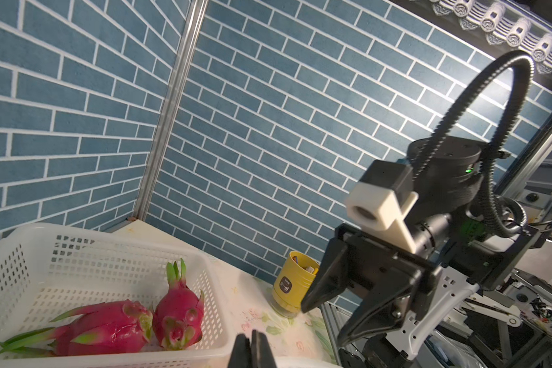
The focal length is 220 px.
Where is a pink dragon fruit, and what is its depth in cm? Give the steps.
Position in the image: (179, 313)
Endpoints: (159, 302), (204, 306)
Size in the image = √((204 − 159)² + (306 − 302)²) = 45 px
Real size ≈ 8.0 cm
Distance from the camera = focal length × real size / size in the image = 220 × 8.0 / 45 = 39.1 cm
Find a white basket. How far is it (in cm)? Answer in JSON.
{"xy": [54, 268], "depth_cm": 41.7}
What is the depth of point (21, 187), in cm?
36.7
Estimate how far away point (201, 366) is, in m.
0.38
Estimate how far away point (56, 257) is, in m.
0.41
